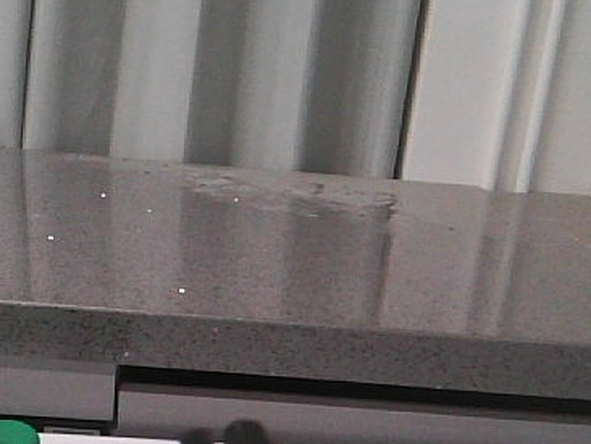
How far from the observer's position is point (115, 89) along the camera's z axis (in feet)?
3.771

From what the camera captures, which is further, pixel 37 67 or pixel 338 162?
pixel 338 162

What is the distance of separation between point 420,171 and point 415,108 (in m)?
0.091

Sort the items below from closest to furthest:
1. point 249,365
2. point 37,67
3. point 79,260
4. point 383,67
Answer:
point 249,365, point 79,260, point 37,67, point 383,67

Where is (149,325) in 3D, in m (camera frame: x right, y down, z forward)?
(-0.097, 0.069, 0.521)

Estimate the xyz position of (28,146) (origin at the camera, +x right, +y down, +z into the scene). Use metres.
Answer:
(-0.374, -0.107, 1.093)

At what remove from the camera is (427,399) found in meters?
0.585

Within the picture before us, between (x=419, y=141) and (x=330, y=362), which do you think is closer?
(x=330, y=362)

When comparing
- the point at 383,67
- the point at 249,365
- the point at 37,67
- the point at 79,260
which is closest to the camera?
the point at 249,365

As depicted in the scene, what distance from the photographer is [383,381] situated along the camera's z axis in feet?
1.808

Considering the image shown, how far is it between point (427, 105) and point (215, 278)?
64.3 centimetres

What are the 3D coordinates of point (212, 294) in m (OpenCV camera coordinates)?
(-0.060, 0.053, 0.573)

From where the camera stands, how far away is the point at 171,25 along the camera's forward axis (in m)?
1.103

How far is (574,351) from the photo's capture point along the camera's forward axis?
561 millimetres

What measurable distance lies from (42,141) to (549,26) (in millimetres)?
710

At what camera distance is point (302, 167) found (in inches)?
45.89

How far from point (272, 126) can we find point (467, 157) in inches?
11.19

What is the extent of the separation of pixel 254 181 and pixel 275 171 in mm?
98

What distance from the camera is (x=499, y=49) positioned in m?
1.157

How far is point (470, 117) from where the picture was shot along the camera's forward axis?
46.29 inches

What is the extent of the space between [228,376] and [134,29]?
705mm

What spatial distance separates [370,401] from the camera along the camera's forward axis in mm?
577

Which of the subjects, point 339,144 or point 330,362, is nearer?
point 330,362
